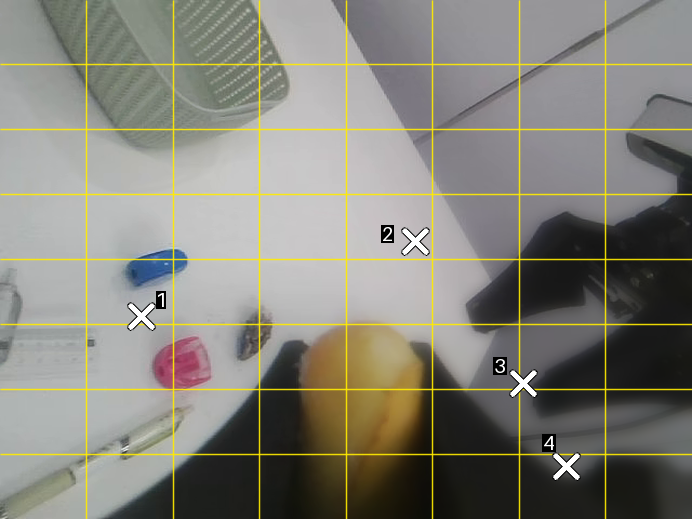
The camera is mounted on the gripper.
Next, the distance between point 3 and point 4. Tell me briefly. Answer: Roughly 22 centimeters.
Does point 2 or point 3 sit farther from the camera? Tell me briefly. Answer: It's point 3.
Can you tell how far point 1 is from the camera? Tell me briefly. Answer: Approximately 41 centimeters.
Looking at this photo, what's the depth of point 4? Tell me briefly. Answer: Somewhere near 114 centimeters.
